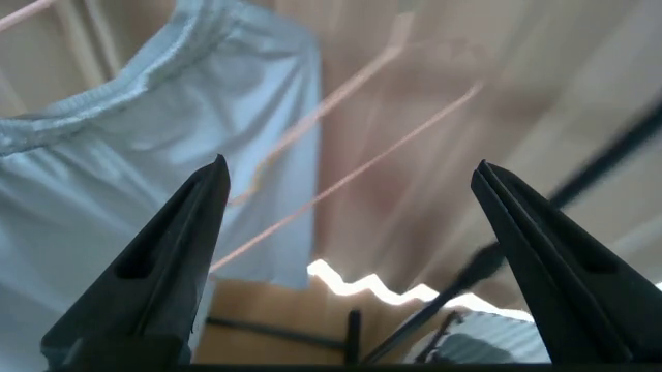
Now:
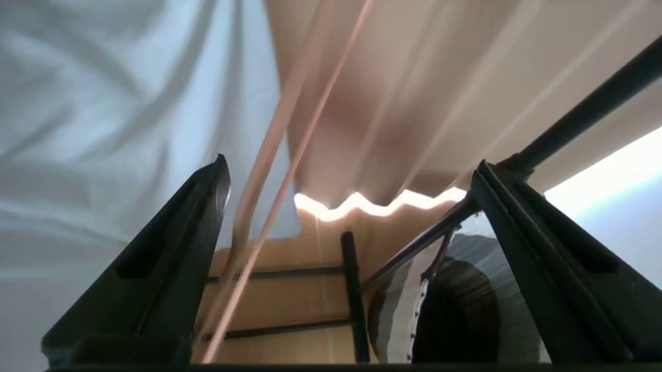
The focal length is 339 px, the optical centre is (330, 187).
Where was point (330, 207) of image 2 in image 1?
[345, 280]
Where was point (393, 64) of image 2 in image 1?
[421, 161]
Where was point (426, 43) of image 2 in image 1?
[451, 150]
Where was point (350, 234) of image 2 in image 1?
[358, 314]
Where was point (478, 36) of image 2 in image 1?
[495, 153]
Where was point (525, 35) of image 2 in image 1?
[538, 160]
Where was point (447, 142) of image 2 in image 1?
[464, 242]
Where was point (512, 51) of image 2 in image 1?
[527, 171]
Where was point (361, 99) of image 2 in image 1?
[390, 185]
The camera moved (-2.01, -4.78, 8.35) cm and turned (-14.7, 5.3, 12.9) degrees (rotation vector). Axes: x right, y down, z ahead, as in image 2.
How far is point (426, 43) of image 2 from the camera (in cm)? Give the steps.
In image 1: (451, 150)
Lens distortion: small
Corrected for the turn = (451, 150) rotated by (14.7, -5.3, -12.9) degrees = (402, 36)
Parallax in x = 402 − 426 = -24 px
Pixels from centre = 402 − 330 = 72 px
Depth = (focal length × move right − pixels from centre × move ahead) / parallax = (339 × (-2.01) − 72 × 8.35) / (-24) = (-681.39 − 601.2) / (-24) = -1282.59 / (-24) = 53.4 cm
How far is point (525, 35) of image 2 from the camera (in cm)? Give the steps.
In image 1: (538, 160)
Lens distortion: small
Corrected for the turn = (538, 160) rotated by (14.7, -5.3, -12.9) degrees = (489, 28)
Parallax in x = 489 − 525 = -36 px
Pixels from centre = 489 − 330 = 159 px
Depth = (focal length × move right − pixels from centre × move ahead) / parallax = (339 × (-2.01) − 159 × 8.35) / (-36) = (-681.39 − 1327.65) / (-36) = -2009.04 / (-36) = 55.8 cm
